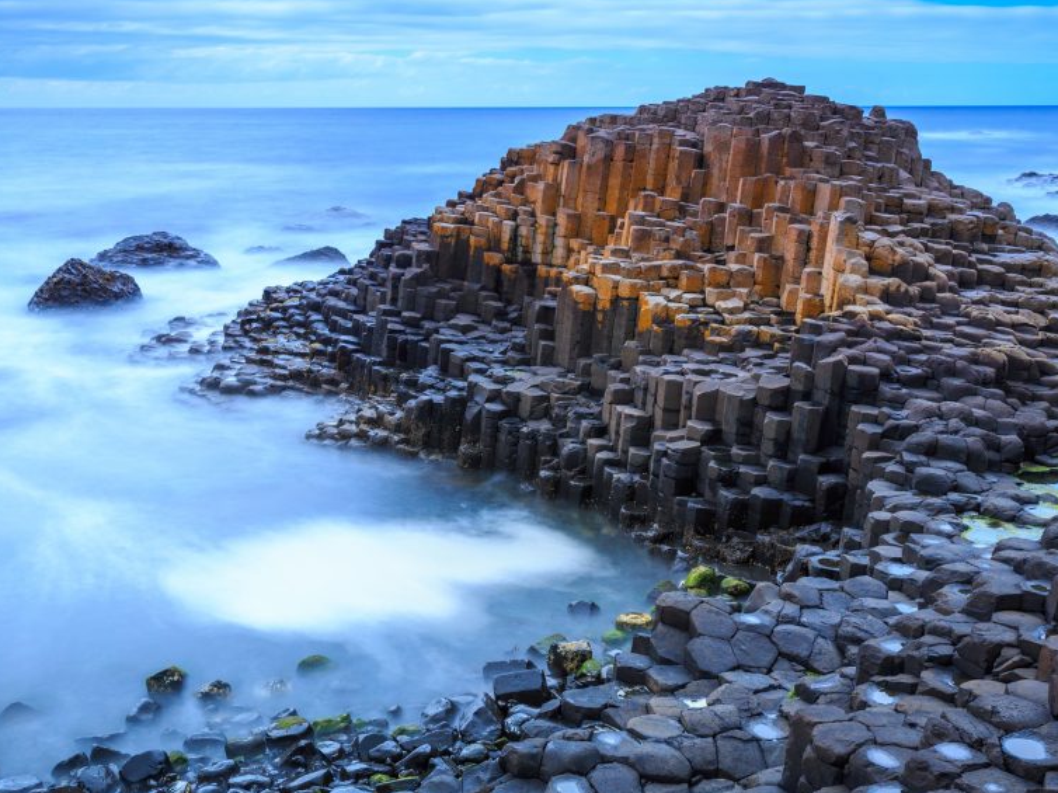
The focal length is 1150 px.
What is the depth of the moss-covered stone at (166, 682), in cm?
957.0
